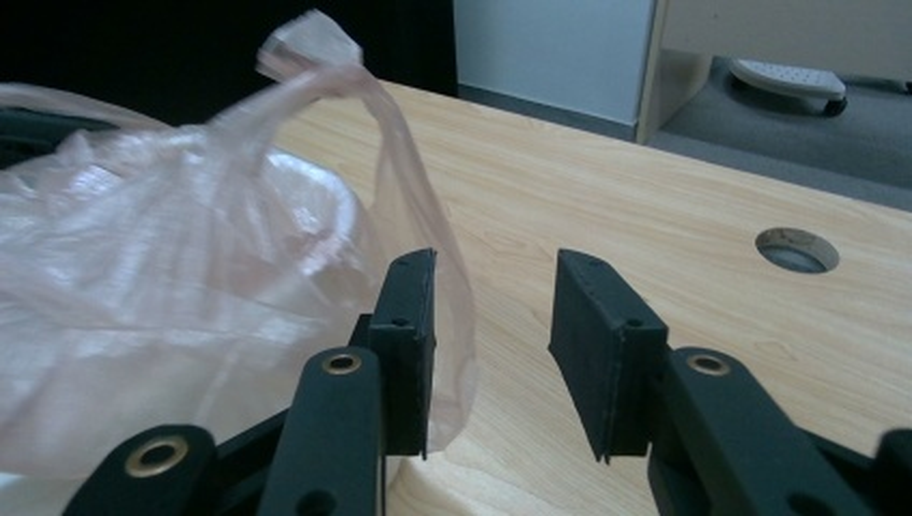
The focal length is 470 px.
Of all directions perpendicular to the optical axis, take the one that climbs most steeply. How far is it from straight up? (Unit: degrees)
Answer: About 42 degrees
